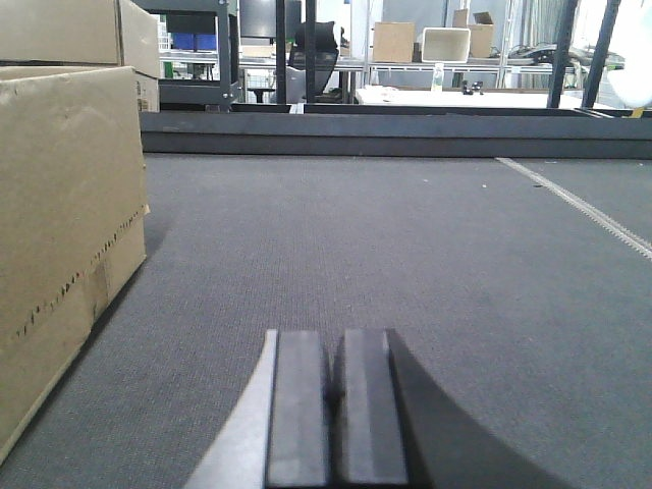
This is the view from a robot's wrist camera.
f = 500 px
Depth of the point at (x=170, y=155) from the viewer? 0.957 meters
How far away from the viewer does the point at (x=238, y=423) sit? 0.084 meters
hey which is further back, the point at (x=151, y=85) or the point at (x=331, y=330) the point at (x=151, y=85)
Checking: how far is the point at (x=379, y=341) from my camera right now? 0.107 meters
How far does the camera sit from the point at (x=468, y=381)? 0.365 meters
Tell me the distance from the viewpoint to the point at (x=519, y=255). 0.571 meters
